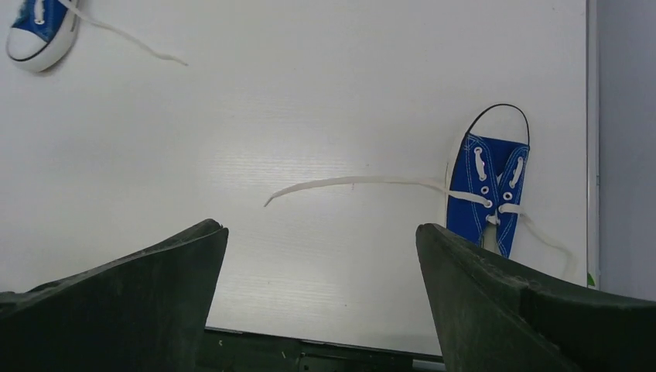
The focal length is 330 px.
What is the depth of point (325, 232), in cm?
46.0
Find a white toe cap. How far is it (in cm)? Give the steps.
Pixel: (25, 43)
Edge pixels: (21, 59), (29, 32)
Size in the image = sqrt((29 - 21)^2 + (59 - 32)^2) = 28 px
Real size ≈ 4.4 cm
Depth = focal length * real size / size in the image = 330 * 4.4 / 28 = 51.9 cm
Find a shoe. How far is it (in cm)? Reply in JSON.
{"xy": [44, 29], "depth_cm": 50.7}
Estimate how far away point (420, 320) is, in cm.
43.5
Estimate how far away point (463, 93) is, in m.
0.455
